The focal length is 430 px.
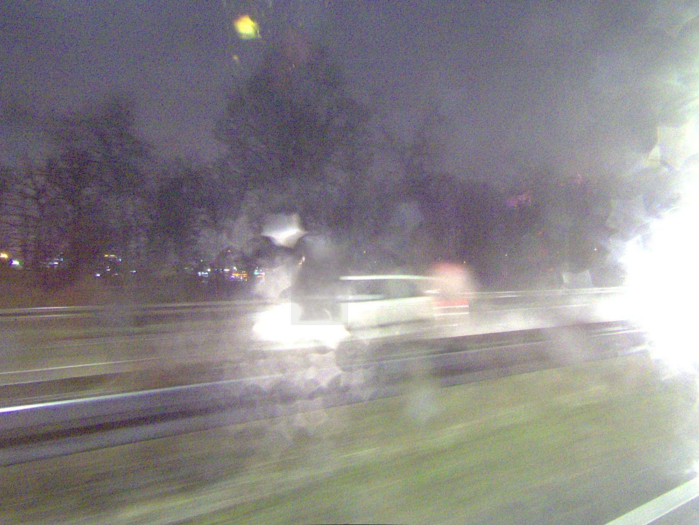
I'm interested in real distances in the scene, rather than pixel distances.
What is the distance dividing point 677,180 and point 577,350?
135 feet

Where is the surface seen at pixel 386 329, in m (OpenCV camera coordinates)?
(0.72, 1.25, 8.33)

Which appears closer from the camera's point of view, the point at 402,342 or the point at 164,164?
the point at 402,342

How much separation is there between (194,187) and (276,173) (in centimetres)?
584

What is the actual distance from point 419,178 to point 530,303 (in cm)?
1129

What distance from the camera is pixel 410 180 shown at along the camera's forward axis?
90.6ft

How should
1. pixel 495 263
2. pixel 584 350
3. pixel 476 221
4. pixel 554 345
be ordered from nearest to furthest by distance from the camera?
pixel 554 345, pixel 584 350, pixel 495 263, pixel 476 221

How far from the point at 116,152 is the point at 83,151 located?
4.35 meters

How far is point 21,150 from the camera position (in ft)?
119

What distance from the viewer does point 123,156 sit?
26513mm

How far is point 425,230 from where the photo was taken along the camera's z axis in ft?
87.0

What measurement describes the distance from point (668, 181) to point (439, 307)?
122ft

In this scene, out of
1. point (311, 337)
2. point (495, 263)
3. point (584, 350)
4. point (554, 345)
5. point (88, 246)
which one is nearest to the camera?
point (554, 345)

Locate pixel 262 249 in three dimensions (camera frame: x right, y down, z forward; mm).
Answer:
(-5619, -836, 28061)

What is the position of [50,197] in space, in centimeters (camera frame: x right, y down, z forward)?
(-2619, -548, 3822)

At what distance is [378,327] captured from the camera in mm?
8320

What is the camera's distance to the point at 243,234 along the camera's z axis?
3002cm

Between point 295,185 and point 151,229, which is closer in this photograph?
point 151,229

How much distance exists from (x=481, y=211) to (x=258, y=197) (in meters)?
29.9

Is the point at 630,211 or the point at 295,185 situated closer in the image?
the point at 295,185

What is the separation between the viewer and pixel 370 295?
8489 mm

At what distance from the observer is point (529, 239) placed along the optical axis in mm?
24907

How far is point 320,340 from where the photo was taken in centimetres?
831
